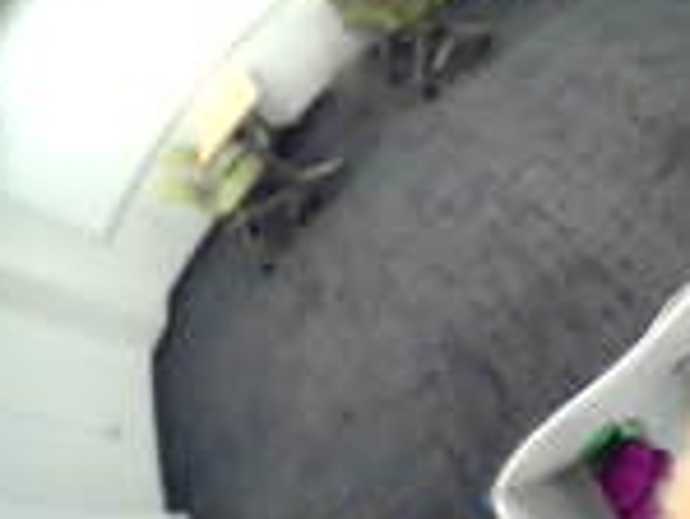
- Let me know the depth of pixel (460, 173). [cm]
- Around 163.5 cm
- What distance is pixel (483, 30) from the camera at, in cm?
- Around 187.5 cm
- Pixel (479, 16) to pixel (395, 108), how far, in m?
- Around 0.897 m
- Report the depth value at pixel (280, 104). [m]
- Around 2.701 m
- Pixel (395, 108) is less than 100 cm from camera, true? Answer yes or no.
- No
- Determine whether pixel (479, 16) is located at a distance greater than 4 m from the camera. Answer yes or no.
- No
